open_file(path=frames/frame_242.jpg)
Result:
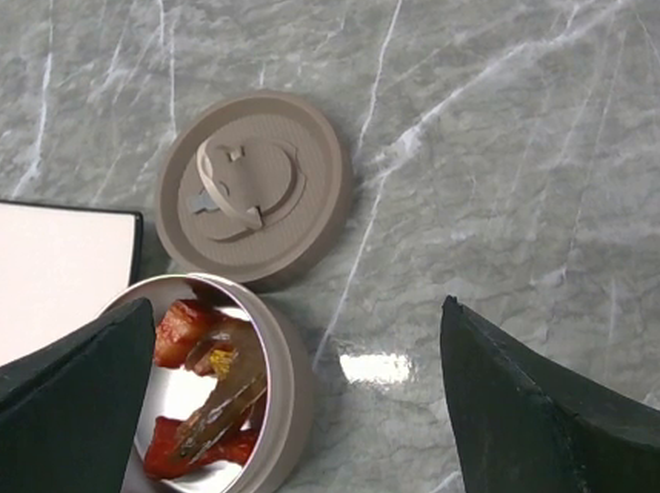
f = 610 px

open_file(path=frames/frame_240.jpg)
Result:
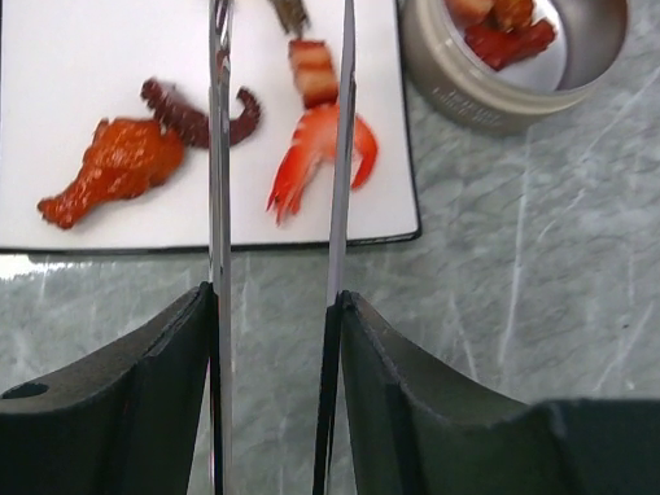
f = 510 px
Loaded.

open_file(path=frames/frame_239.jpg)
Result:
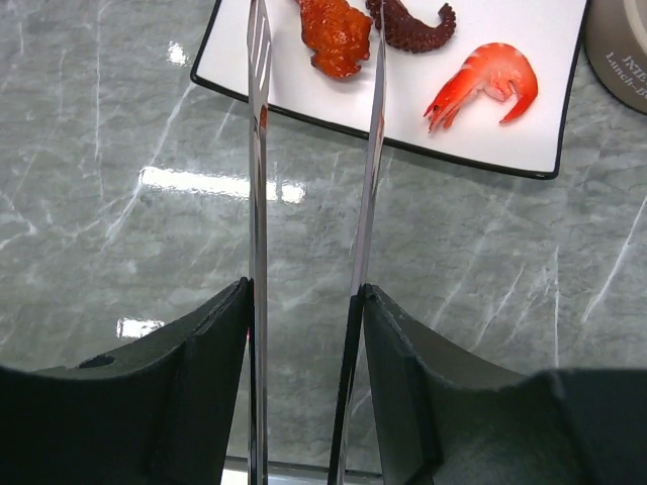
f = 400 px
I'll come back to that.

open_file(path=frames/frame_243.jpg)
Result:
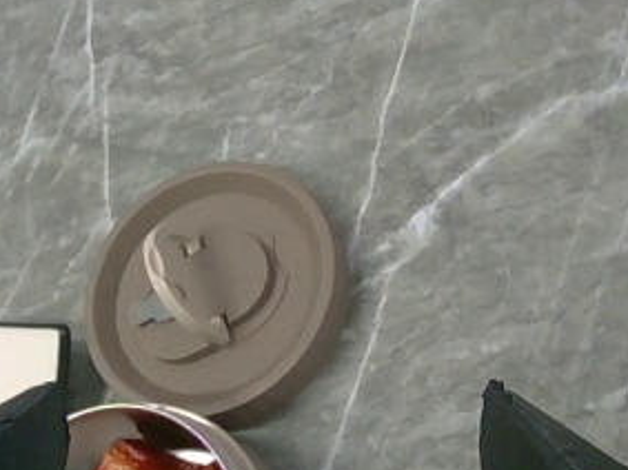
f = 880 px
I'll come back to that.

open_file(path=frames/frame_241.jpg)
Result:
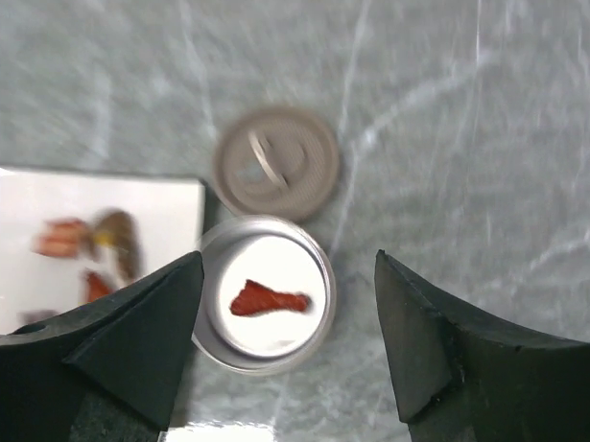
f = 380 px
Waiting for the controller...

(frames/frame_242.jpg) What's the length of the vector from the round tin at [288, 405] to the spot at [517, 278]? 12.3 cm
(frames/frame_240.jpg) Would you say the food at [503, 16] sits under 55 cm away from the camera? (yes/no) yes
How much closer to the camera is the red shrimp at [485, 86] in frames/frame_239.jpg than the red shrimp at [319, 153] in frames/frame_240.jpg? 3.8 cm
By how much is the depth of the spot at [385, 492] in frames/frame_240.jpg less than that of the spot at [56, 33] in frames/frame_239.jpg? 16.7 cm
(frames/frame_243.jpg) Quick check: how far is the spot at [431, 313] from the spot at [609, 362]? 6.9 cm
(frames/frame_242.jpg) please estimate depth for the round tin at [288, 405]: 26.4 cm
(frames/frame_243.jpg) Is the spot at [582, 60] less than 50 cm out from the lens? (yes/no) yes
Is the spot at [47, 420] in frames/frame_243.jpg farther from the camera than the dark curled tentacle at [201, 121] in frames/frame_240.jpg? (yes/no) no
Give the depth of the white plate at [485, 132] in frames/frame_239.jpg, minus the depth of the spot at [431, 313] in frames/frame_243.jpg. -11.4 cm
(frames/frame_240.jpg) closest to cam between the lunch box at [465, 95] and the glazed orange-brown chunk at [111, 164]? the glazed orange-brown chunk
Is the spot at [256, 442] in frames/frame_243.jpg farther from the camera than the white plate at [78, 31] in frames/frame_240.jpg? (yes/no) yes
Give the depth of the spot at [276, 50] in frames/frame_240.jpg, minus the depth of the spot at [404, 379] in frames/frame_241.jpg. 17.2 cm
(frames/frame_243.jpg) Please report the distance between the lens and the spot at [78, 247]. 41.6 cm
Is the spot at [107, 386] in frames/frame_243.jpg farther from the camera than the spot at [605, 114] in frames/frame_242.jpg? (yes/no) yes
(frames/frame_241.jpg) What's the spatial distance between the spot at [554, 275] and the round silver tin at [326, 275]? 18.9 cm
